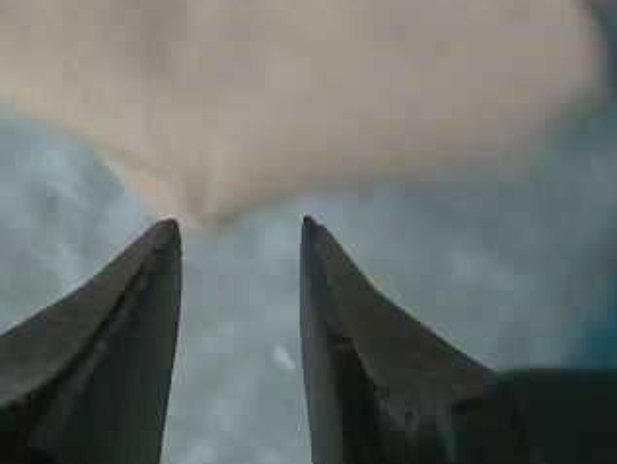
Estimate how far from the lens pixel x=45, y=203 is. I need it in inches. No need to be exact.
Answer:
12 in
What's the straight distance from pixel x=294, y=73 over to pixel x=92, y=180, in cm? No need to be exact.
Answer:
9 cm
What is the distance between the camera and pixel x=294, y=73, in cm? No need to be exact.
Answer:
24 cm
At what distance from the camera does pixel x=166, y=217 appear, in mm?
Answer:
279 mm
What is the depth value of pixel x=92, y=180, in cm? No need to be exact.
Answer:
29 cm
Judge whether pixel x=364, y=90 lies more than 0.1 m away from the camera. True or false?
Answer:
true
